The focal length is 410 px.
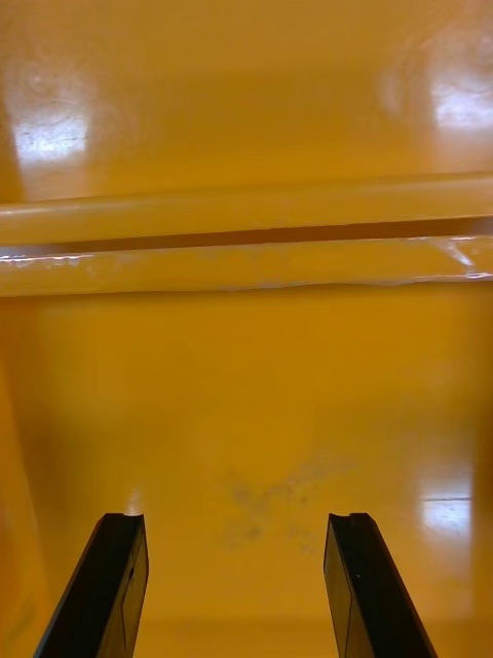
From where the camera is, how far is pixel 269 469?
0.24 m

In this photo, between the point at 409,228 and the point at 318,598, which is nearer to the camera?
the point at 409,228

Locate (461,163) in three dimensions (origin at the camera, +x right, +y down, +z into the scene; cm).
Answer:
(10.7, -7.9, 19.2)

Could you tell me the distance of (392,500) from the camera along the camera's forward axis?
0.24m

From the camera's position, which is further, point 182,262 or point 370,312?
point 370,312

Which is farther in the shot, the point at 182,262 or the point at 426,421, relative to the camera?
the point at 426,421

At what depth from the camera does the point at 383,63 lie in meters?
0.18

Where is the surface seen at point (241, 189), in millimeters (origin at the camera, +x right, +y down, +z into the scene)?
(1, -48, 140)

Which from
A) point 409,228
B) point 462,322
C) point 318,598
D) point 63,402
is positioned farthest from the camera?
point 318,598

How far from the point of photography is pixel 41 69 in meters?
0.19

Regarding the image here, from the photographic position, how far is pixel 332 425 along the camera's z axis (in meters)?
0.23

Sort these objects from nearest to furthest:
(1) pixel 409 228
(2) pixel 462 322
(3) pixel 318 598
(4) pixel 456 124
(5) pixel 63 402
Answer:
(1) pixel 409 228 → (4) pixel 456 124 → (2) pixel 462 322 → (5) pixel 63 402 → (3) pixel 318 598

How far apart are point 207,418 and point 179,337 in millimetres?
50

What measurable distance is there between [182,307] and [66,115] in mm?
108

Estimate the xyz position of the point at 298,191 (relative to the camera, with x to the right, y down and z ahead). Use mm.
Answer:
(21, -47, 138)

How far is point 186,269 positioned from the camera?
0.476 feet

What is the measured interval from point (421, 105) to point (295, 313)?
114 mm

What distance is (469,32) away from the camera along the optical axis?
0.18m

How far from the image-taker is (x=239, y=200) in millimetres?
139

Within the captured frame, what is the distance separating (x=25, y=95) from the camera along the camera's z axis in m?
0.19

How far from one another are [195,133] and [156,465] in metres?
0.18

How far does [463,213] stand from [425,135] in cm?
7.6

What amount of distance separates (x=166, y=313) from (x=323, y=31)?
0.495ft
